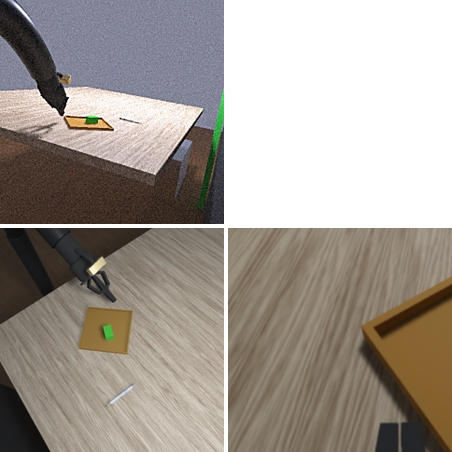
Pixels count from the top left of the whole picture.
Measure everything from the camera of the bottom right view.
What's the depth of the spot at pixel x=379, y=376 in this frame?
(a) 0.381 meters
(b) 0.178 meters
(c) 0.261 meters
b
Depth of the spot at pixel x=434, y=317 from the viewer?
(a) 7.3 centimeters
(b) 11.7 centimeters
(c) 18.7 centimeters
c
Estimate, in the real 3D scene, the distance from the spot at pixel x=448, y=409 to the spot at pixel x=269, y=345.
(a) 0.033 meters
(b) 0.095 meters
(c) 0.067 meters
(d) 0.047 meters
b
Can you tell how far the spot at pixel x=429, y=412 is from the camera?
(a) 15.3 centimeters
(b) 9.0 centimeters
a
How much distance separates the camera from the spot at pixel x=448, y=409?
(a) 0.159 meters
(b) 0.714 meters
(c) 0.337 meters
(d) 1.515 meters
a
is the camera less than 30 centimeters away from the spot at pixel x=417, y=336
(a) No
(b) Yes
b
